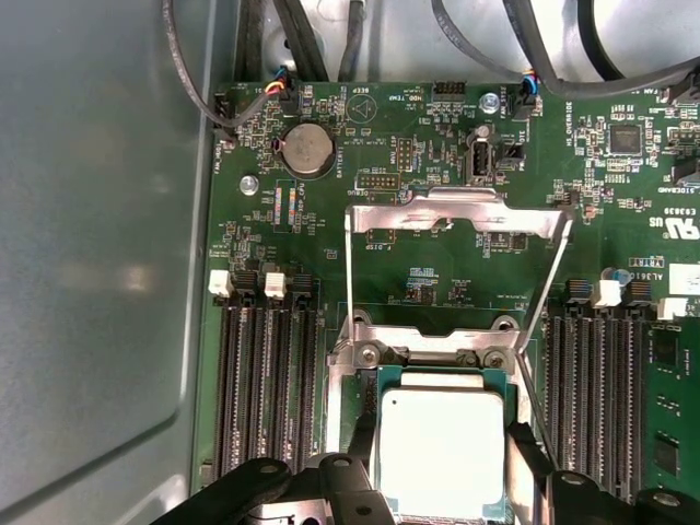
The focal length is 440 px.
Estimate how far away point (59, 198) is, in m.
0.10
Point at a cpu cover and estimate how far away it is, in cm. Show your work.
Pixel: (459, 216)
Opposite edges: (349, 207), (561, 215)
Span in the image = sqrt((561 - 349)^2 + (215 - 207)^2) = 212 px
True span ≈ 5.7 cm
Depth = focal length * true span / span in the image = 440 * 5.7 / 212 = 11.8 cm
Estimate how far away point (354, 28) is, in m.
0.19
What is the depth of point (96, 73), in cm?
11.0
